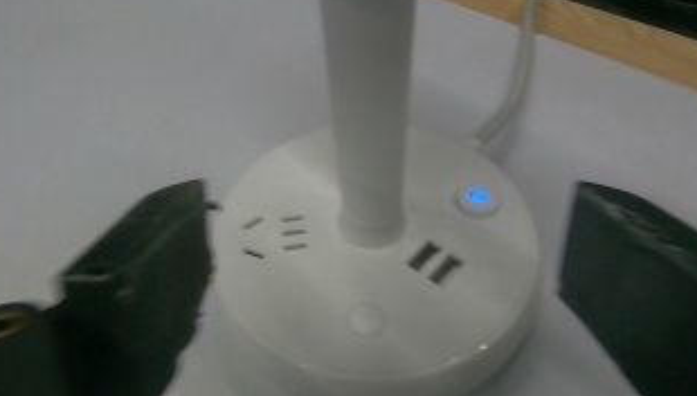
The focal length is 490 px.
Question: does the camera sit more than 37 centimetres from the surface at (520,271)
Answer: No.

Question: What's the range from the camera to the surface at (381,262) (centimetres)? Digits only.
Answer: 16.3

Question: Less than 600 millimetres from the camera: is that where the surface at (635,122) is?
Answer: Yes.

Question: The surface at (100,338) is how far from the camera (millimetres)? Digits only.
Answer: 64

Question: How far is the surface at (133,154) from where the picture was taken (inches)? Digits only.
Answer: 9.7

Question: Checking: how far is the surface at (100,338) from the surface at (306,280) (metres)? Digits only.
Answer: 0.098

